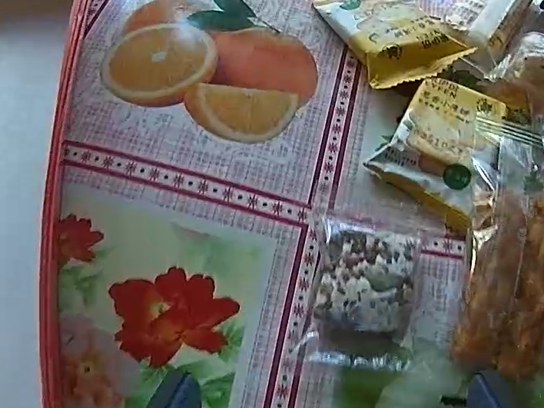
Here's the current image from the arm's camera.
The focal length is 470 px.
Input: Pick the item nearer the photo's left edge: the long fried-stick packet seen at (515,285) or the yellow packets seen at (400,47)?
Output: the yellow packets
Input: Turn the image a quarter turn anticlockwise: which of the long fried-stick packet seen at (515,285) or the yellow packets seen at (400,47) is then nearer the left-hand edge?
Output: the yellow packets
Input: Would panning the wrist camera slightly left bring the long fried-stick packet seen at (515,285) nearer the image centre?
Output: no
